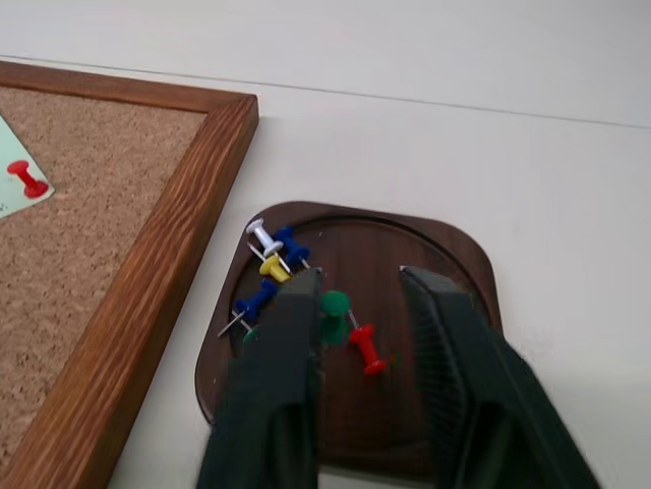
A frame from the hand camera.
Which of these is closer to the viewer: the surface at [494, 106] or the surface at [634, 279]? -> The surface at [634, 279]
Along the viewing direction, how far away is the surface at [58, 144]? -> Approximately 0.168 m
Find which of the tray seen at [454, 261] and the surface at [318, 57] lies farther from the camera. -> The surface at [318, 57]
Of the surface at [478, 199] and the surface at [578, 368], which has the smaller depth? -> The surface at [578, 368]
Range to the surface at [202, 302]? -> Approximately 0.136 m
